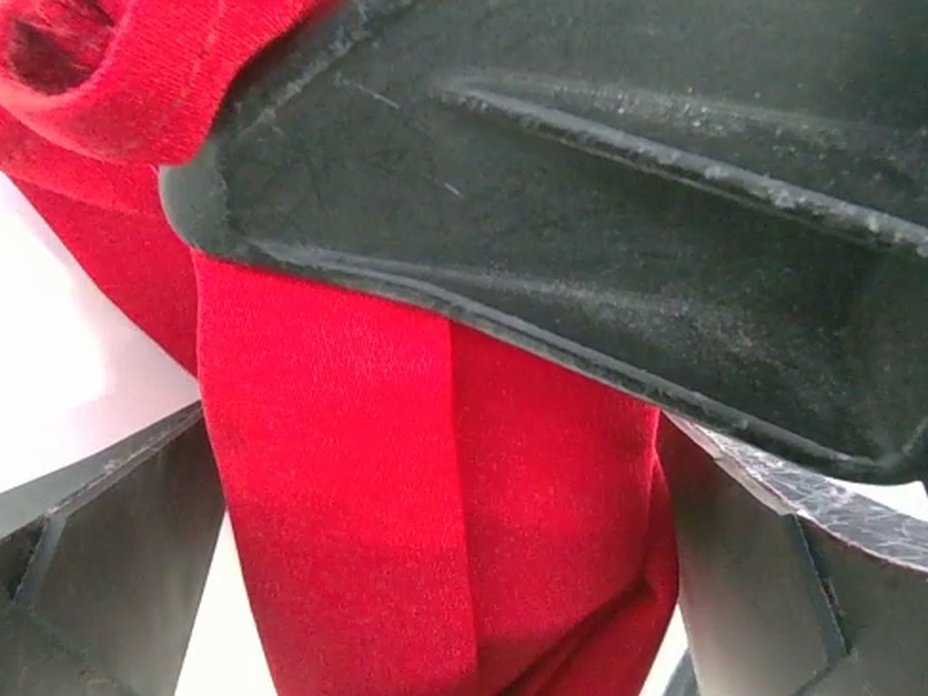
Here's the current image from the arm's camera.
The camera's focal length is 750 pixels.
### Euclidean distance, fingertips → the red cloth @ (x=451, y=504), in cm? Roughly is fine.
approx 6 centimetres

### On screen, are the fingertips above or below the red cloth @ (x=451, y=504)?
above

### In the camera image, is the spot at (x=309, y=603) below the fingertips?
yes

